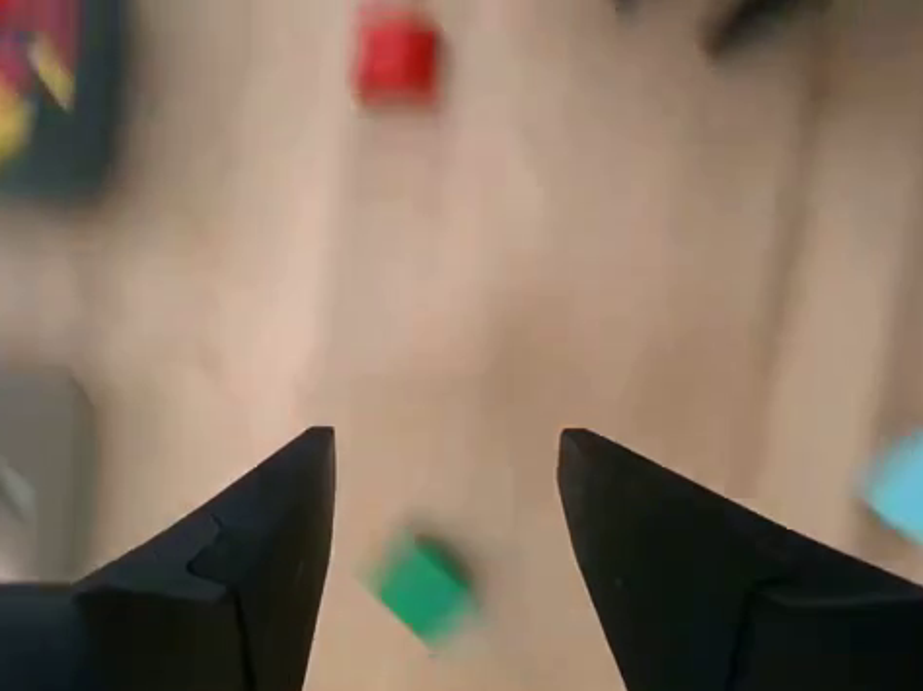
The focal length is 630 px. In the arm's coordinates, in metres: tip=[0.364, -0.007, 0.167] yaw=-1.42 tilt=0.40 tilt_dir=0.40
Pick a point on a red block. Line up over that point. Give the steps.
Red block: pixel (396, 57)
Going straight down, the gripper lands at: (451, 415)
Offset right in the image ~ -0.021 m
Offset up in the image ~ 0.149 m
Image right, in the arm's axes = (cos(yaw), sin(yaw)) = (cos(-1.42), sin(-1.42)) = (0.150, -0.989)
Image up, in the arm's axes = (-sin(yaw), cos(yaw)) = (0.989, 0.150)
Move = offset right * image right + offset up * image up = -0.021 * (0.150, -0.989) + 0.149 * (0.989, 0.150) = (0.144, 0.043) m
Goal = tip + move = (0.364, -0.007) + (0.144, 0.043) = (0.508, 0.036) m
Distance to move = sqrt(0.144**2 + 0.043**2) = 0.150 m
Lined up already (within 0.02 m)? 0.150 >= 0.02, so no
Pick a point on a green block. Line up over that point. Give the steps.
Green block: pixel (425, 586)
Going straight down, the gripper lands at: (451, 415)
Offset right in the image ~ -0.011 m
Offset up in the image ~ -0.071 m
Image right, in the arm's axes = (cos(yaw), sin(yaw)) = (cos(-1.42), sin(-1.42)) = (0.150, -0.989)
Image up, in the arm's axes = (-sin(yaw), cos(yaw)) = (0.989, 0.150)
Move = offset right * image right + offset up * image up = -0.011 * (0.150, -0.989) + (-0.071) * (0.989, 0.150) = (-0.072, 0.000) m
Goal = tip + move = (0.364, -0.007) + (-0.072, 0.000) = (0.292, -0.007) m
Distance to move = sqrt((-0.072)**2 + 0.000**2) = 0.072 m
Lined up already (within 0.02 m)? 0.072 >= 0.02, so no
